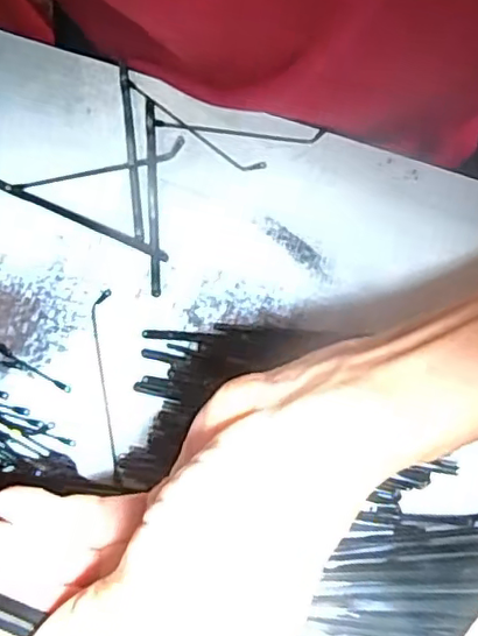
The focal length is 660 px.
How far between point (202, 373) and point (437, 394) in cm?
12.6

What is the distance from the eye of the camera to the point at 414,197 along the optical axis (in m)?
0.302

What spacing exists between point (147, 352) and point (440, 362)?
14.1 cm

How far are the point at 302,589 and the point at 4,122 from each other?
0.263 meters

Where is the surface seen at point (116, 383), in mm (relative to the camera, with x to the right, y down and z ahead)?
(-53, 28, 297)

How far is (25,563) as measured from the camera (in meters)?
0.224

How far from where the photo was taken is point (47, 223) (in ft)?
1.039

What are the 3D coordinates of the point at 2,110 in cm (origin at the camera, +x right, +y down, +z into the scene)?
(-11.7, -10.5, 33.4)

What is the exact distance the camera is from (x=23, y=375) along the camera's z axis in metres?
0.302

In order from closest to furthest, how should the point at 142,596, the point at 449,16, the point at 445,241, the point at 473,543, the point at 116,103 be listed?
the point at 142,596
the point at 449,16
the point at 473,543
the point at 445,241
the point at 116,103

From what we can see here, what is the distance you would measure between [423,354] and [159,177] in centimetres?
17.0

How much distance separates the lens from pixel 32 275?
1.029ft

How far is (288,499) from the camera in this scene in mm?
187

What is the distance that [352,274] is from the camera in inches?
11.63

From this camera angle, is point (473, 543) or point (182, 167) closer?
point (473, 543)

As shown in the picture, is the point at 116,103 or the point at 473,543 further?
the point at 116,103

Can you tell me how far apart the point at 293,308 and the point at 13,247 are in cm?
13.5

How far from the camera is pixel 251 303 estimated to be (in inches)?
11.74

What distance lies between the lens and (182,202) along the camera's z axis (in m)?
0.312

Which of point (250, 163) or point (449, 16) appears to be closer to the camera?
point (449, 16)

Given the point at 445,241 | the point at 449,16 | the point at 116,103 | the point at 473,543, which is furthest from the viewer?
the point at 116,103

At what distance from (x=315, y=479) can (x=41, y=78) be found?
0.254 meters

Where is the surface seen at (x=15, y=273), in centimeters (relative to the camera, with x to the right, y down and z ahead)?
(-10.3, -2.2, 31.5)
